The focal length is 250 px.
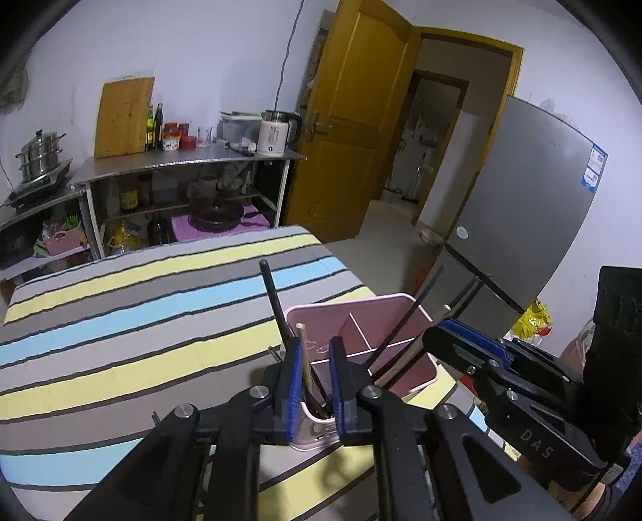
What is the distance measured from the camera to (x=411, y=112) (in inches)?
104.49

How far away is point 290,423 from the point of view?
6.9cm

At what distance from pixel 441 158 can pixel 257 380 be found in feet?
9.754

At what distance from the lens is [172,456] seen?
4.4 cm

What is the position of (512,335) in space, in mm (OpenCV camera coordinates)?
(959, 275, 912)

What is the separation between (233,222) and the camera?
3.995ft

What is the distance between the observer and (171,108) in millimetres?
934

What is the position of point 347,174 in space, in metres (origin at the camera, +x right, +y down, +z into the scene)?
(0.211, -0.752, 1.630)

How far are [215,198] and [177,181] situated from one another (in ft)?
0.852

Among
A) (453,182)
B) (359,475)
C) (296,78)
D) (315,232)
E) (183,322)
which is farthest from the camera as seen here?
(453,182)

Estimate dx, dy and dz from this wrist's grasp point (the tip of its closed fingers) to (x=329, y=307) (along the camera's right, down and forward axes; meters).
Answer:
(0.011, -0.009, 0.097)

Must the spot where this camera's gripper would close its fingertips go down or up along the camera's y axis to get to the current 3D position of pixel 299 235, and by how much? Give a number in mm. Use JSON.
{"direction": "up", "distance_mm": 143}

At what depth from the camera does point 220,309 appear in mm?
357

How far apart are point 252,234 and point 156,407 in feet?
1.372

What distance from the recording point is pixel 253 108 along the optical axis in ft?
4.057

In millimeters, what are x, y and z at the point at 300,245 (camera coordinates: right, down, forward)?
(-39, -79, 554)

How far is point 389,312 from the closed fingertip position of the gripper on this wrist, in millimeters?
156

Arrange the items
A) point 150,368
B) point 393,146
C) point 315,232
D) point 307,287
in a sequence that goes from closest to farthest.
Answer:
point 150,368, point 307,287, point 315,232, point 393,146

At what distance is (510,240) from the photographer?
29.50 inches

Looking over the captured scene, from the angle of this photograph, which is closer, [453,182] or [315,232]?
[315,232]

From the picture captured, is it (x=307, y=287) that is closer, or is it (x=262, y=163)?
(x=307, y=287)

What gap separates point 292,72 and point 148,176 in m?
1.117

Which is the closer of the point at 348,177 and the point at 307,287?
the point at 307,287

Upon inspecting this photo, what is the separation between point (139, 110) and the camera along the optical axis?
782 mm

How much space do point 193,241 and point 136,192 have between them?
981 mm

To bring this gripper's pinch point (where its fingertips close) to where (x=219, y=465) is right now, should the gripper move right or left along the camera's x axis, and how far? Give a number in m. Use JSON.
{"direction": "left", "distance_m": 0.025}

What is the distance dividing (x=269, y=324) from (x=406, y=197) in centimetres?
376.6
